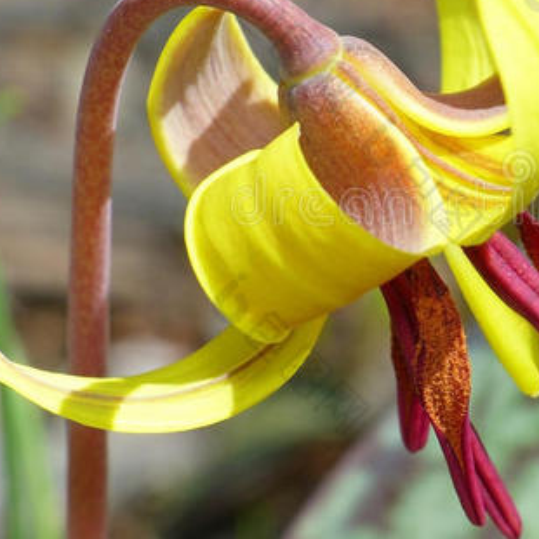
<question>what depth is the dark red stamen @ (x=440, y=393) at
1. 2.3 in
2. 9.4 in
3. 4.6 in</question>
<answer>3</answer>
